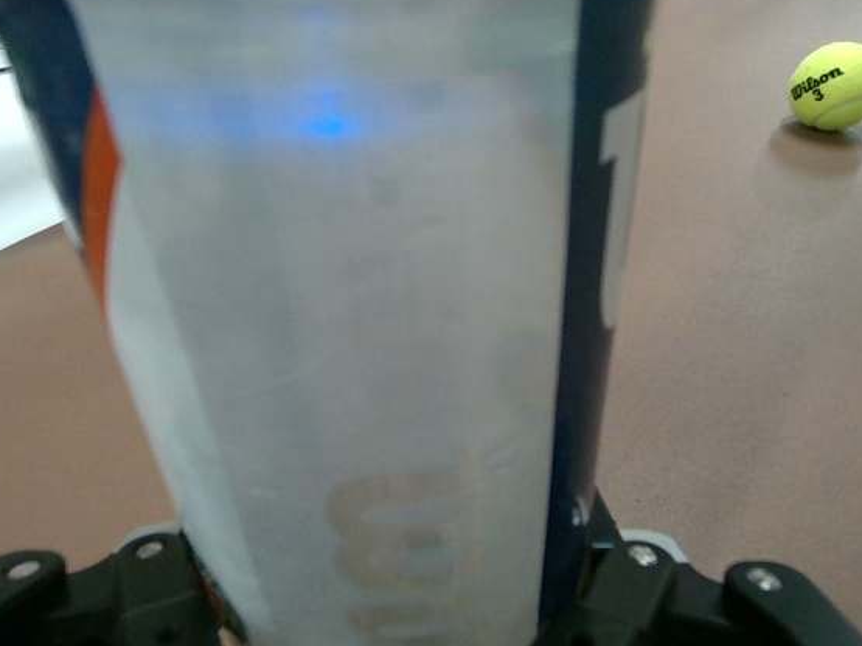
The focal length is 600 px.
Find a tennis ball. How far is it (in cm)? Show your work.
Position in the image: (839, 84)
Edge pixels: (838, 42), (838, 128)
Span in the image = 128 - 42 = 86 px
Real span ≈ 6.7 cm
Distance = focal length · real span / span in the image = 600 · 6.7 / 86 = 46.7 cm
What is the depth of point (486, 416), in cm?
7.7
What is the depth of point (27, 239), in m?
0.41
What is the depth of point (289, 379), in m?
0.07
